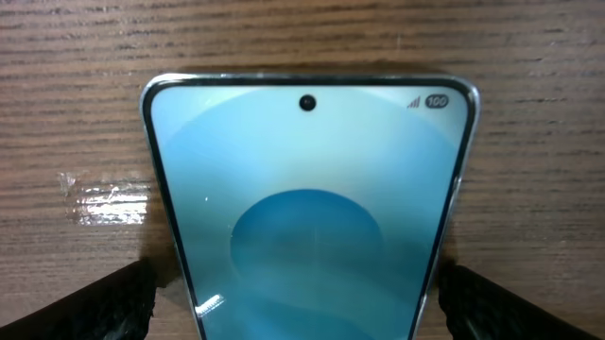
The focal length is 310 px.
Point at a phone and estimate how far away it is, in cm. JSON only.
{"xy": [309, 161], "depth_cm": 7.2}
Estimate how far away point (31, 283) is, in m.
0.10
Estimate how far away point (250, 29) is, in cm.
6.6
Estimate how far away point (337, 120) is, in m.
0.07
